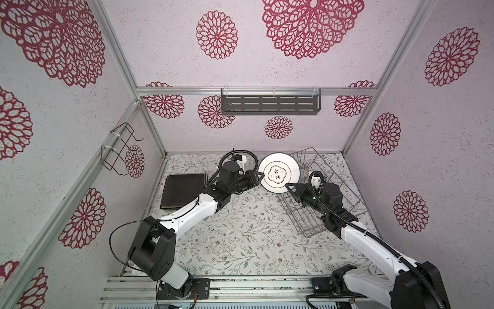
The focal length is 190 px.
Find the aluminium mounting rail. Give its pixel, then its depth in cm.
(237, 289), 77.2 cm
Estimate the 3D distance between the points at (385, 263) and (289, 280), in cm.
43.3
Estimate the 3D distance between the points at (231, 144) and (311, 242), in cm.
72.8
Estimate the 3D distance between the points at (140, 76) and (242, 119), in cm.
53.3
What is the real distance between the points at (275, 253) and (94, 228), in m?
0.725
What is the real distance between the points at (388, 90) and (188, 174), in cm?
112.5
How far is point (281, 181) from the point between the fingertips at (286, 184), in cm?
2.1
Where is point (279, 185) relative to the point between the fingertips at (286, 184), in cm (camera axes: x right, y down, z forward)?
-2.9, 0.1, 0.5
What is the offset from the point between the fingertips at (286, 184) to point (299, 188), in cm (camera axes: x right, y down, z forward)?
3.8, 1.1, -6.2
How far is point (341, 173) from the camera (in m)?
1.143
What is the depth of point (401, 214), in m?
0.846
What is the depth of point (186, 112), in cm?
104.8
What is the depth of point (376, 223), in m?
0.996
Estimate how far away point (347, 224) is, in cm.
56.9
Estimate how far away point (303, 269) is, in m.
0.806
